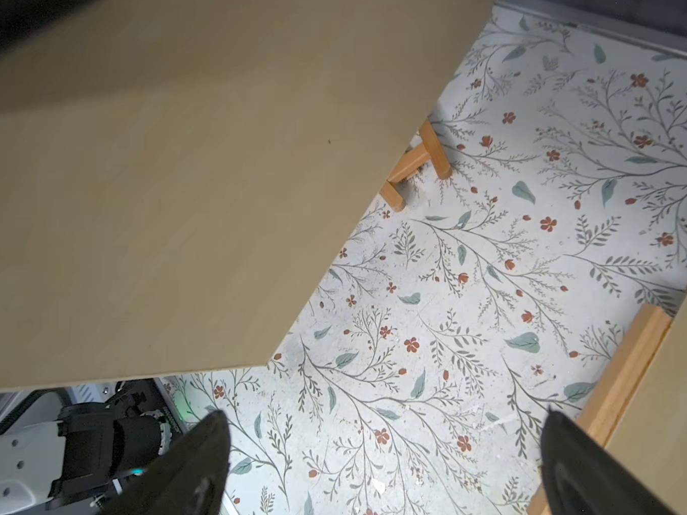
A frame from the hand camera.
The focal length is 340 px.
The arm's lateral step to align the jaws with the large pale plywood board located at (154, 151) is 9.6 centimetres to the left.
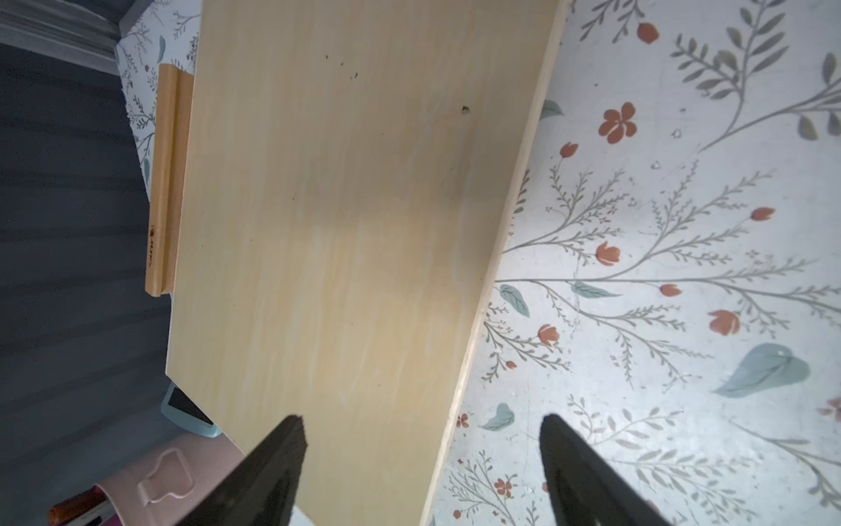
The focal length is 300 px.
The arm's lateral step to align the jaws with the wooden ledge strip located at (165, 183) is 22.8 centimetres to the left.
